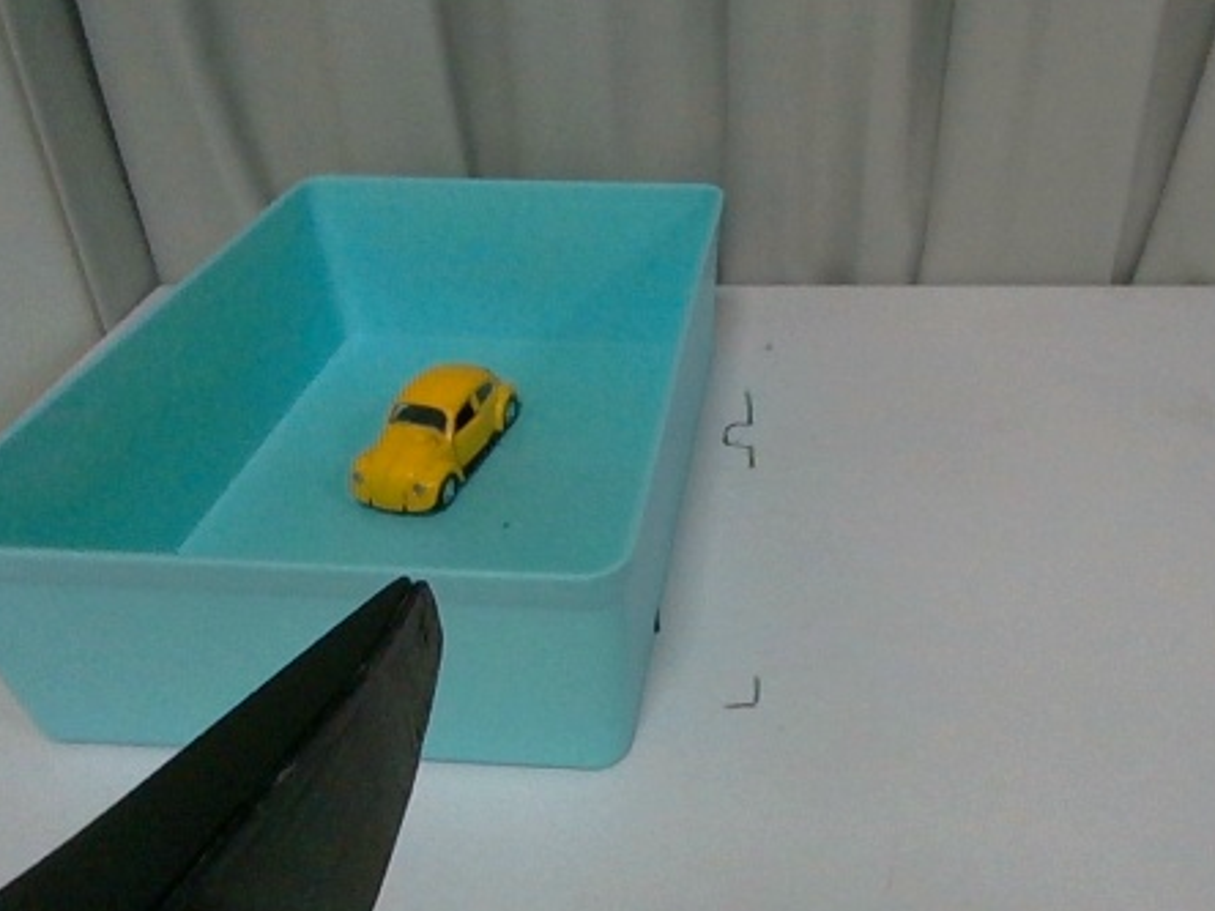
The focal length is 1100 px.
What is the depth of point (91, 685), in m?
0.371
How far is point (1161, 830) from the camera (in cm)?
37.8
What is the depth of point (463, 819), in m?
0.375
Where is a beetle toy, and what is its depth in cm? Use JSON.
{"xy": [433, 436], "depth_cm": 49.6}
